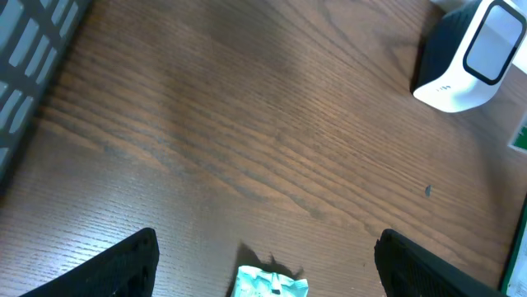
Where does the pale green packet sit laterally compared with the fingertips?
Left 0.6 cm
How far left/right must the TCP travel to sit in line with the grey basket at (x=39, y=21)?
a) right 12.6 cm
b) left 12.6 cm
b
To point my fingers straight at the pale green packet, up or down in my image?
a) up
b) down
b
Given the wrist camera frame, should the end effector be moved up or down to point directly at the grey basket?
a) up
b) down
a
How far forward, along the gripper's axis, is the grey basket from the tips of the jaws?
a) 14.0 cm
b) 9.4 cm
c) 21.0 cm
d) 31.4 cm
b
